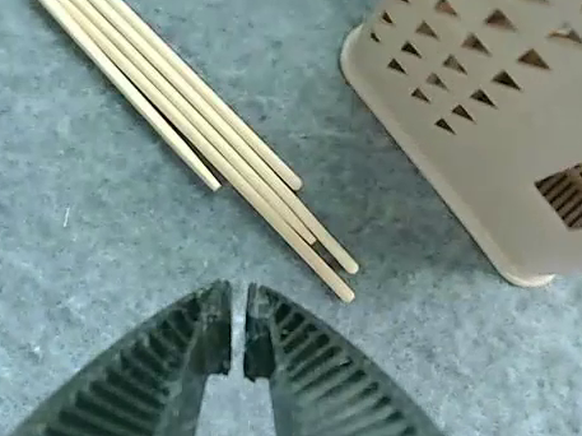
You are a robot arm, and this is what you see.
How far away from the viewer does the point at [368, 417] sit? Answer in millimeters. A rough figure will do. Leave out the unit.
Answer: 90
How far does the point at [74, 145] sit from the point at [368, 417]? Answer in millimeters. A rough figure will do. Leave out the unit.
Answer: 190
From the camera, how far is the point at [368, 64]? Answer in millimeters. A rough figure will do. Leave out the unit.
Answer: 254
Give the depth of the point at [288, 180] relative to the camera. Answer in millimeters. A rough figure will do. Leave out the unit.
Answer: 251
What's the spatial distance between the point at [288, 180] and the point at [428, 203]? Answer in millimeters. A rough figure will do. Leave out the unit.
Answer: 67
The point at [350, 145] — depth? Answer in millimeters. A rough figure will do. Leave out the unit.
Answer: 265
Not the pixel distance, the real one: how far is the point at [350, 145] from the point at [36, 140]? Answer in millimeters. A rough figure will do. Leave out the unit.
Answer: 137
